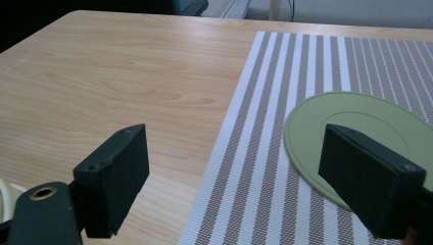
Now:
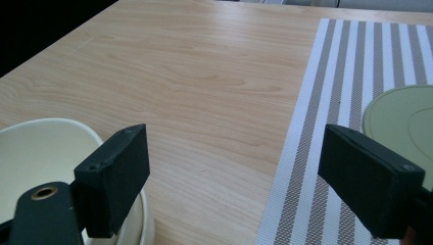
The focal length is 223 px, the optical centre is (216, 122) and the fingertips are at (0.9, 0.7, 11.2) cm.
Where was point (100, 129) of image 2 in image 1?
[28, 152]
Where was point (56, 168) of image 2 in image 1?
out of view
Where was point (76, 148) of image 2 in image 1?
out of view
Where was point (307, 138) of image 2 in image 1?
[233, 147]
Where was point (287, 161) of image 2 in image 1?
[212, 172]
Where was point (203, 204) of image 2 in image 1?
[127, 222]
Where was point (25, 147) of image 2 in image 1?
out of view
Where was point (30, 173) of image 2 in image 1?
out of view
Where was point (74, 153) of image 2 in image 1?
out of view
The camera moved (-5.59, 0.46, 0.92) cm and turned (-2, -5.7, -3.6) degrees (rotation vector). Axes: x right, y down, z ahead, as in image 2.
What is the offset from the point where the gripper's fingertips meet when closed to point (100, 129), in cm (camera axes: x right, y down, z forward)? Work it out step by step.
Match in image 1: (28, 152)
Lens distortion: small
Corrected for the turn = (28, 152) rotated by (2, 5.7, 3.6) degrees = (62, 132)
Shift in x = 62 - 100 = -38 px
Pixels from centre = 62 - 216 = -154 px
Depth = (focal length · move right - pixels from centre · move ahead) / shift = (223 · (-5.59) - (-154) · 0.92) / (-38) = (-1246.57 - (-141.68)) / (-38) = -1104.89 / (-38) = 29.1 cm
Right of the camera = (x - centre x) · depth / focal length = (100 - 216) · 29.1 / 223 = -15.1 cm
Down from the camera = (y - centre y) · depth / focal length = (129 - 122) · 29.1 / 223 = 0.9 cm
From the fingertips = (right, down, depth) - fingertips = (-15.1, 0.9, 29.1) - (0.9, 0.7, 11.2) = (-16.0, 0.2, 17.9) cm
Would the fingertips close on that exact spot? no
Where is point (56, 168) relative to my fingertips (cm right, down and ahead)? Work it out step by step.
Match in image 1: out of view, so can't triangulate
Estimated depth ≈ 15.7 cm
Right of the camera = (x - centre x) · depth / focal length = (56 - 216) · 15.7 / 223 = -11.3 cm
Down from the camera = (y - centre y) · depth / focal length = (168 - 122) · 15.7 / 223 = 3.2 cm
From the fingertips = (right, down, depth) - fingertips = (-11.3, 3.2, 15.7) - (0.9, 0.7, 11.2) = (-12.2, 2.5, 4.5) cm
Would the fingertips close on that exact spot? no
